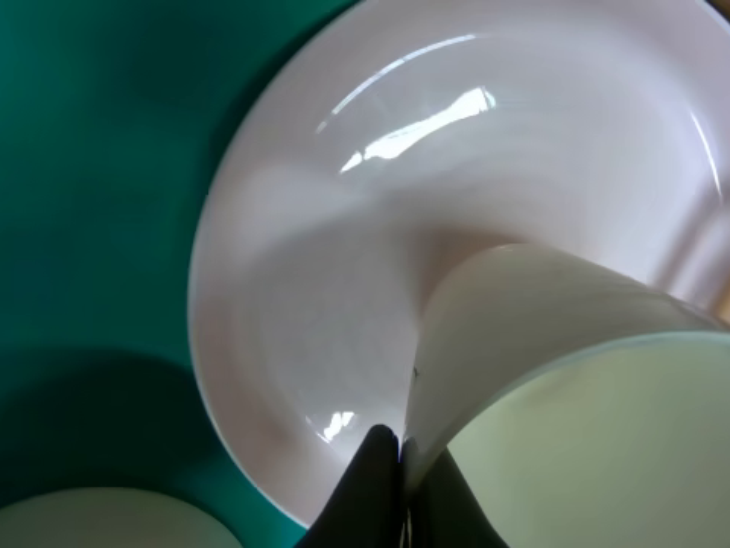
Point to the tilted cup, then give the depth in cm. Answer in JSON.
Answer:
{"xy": [631, 411], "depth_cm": 12.5}

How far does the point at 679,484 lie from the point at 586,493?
0.022 m

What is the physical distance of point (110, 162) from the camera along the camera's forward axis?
132mm

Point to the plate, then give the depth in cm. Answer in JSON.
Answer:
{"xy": [418, 198], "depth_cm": 14.5}

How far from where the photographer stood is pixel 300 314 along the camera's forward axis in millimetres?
150

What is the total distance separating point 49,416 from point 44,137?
0.081 meters

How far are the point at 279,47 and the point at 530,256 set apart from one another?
0.091 meters

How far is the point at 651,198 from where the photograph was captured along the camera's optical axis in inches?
6.11

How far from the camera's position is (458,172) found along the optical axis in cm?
14.4

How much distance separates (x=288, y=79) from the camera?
0.392ft

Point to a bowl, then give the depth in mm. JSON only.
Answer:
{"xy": [84, 522], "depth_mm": 150}

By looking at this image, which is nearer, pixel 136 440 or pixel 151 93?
pixel 151 93

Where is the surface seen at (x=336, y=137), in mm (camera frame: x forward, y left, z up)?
(133, 7, 36)

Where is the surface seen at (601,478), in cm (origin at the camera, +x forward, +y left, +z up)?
(12.2, -6.1, -5.3)

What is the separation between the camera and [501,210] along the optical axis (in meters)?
0.151

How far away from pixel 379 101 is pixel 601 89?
0.216 ft

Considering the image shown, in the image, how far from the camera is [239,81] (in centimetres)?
13.0

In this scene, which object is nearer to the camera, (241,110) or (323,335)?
(241,110)

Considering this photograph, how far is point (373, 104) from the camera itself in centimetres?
13.1

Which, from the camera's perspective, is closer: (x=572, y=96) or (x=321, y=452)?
(x=572, y=96)
